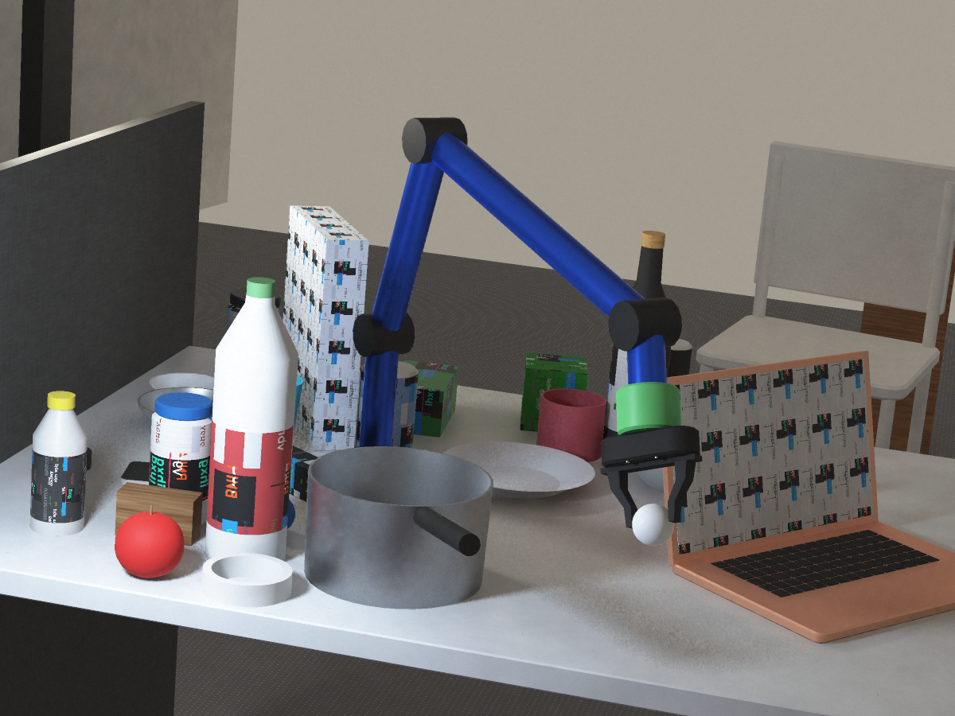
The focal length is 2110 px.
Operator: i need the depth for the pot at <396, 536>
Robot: The depth is 2.19 m.
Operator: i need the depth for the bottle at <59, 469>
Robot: The depth is 2.31 m.
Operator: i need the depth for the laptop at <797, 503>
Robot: The depth is 2.50 m.
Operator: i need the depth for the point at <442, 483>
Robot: The depth is 2.36 m.
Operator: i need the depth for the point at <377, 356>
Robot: The depth is 2.55 m.
